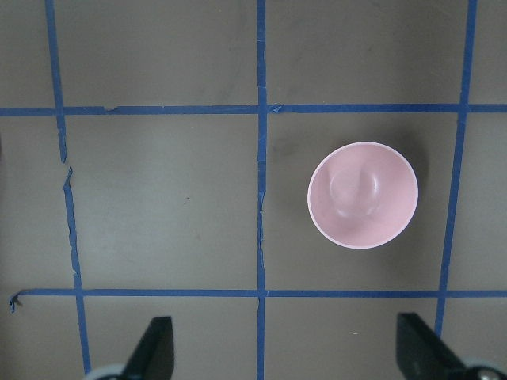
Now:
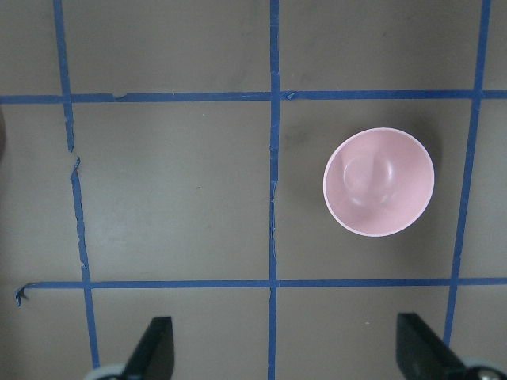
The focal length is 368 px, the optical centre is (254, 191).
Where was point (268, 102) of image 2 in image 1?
[256, 115]
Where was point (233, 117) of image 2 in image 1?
[221, 130]
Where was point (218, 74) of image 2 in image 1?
[206, 87]
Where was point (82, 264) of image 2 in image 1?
[74, 272]
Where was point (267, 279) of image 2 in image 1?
[255, 288]
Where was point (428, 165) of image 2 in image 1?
[411, 179]
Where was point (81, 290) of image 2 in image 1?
[74, 297]
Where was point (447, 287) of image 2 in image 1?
[436, 299]
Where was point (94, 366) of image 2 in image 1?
[85, 372]
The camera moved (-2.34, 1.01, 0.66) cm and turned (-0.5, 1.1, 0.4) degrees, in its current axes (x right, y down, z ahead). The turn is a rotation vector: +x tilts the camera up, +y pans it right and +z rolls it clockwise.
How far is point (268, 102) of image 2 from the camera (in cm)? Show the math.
Match in image 1: (256, 115)
Lens distortion: small
Corrected for the turn = (256, 115) rotated by (0.5, -1.1, -0.4) degrees = (248, 112)
Disparity in x = 248 − 268 = -20 px
Pixels from centre = 248 − 254 = -6 px
Depth = (focal length × move right − pixels from centre × move ahead) / disparity = (368 × (-2.34) − (-6) × 0.66) / (-20) = (-861.12 − (-3.96)) / (-20) = -857.16 / (-20) = 42.9 cm
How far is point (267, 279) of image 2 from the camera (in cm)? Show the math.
Match in image 1: (255, 288)
Lens distortion: small
Corrected for the turn = (255, 288) rotated by (0.5, -1.1, -0.4) degrees = (249, 285)
Disparity in x = 249 − 267 = -18 px
Pixels from centre = 249 − 254 = -5 px
Depth = (focal length × move right − pixels from centre × move ahead) / disparity = (368 × (-2.34) − (-5) × 0.66) / (-18) = (-861.12 − (-3.3)) / (-18) = -857.82 / (-18) = 47.7 cm
